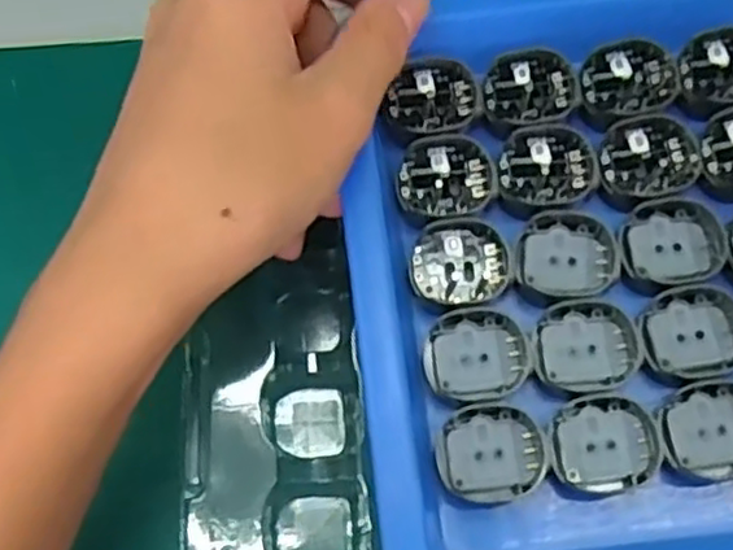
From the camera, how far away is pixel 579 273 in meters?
0.24

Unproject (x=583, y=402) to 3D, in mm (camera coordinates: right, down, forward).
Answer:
(58, 34, 232)

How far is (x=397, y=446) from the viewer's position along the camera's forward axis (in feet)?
0.70

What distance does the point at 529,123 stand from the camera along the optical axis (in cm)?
25.6

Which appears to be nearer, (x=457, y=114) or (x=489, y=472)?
(x=489, y=472)

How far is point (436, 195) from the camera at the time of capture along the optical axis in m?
0.25

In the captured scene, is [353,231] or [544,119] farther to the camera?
[544,119]

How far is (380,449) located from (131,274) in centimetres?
7.6

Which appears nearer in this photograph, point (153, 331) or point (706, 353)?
point (153, 331)

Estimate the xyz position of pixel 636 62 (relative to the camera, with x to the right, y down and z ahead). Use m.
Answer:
(0.082, -0.064, 0.263)

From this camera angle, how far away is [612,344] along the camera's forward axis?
0.782 ft

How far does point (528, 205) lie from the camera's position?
0.25 metres

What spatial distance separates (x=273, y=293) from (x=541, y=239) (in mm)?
80

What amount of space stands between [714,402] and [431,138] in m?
0.11

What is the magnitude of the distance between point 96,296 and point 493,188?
121mm

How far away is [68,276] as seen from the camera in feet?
0.61

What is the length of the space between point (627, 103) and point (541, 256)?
55 mm

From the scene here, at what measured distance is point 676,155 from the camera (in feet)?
0.83

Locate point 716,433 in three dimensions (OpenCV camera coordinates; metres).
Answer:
(0.093, 0.042, 0.230)

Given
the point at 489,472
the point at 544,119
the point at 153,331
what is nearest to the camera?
the point at 153,331

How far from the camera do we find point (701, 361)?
0.24 m

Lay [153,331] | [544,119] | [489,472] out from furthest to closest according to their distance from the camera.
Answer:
[544,119] → [489,472] → [153,331]

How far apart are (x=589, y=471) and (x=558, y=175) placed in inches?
3.31
